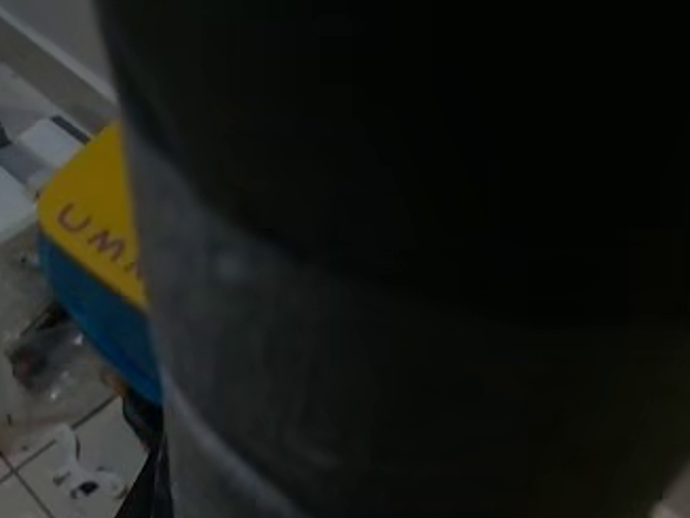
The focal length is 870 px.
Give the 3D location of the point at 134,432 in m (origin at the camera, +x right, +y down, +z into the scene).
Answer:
(-0.206, 0.170, 0.818)

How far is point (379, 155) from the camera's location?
0.043 m

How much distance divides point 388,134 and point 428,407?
15mm

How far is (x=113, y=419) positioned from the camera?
32.55 inches

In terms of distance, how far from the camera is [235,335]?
0.050 m

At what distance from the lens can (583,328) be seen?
0.151 ft

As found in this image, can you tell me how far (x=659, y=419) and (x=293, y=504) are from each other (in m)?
0.022

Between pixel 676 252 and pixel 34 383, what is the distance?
0.868 meters

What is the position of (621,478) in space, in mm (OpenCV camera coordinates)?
(17, 13, 53)

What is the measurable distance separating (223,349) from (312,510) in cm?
1.2

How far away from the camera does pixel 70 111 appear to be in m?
1.084

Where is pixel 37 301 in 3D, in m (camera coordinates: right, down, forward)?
(-0.328, 0.045, 0.890)

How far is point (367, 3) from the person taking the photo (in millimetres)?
41

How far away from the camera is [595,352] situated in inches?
1.85

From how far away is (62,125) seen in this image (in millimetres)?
1058

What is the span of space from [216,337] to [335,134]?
15 mm

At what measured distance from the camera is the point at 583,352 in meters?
0.047
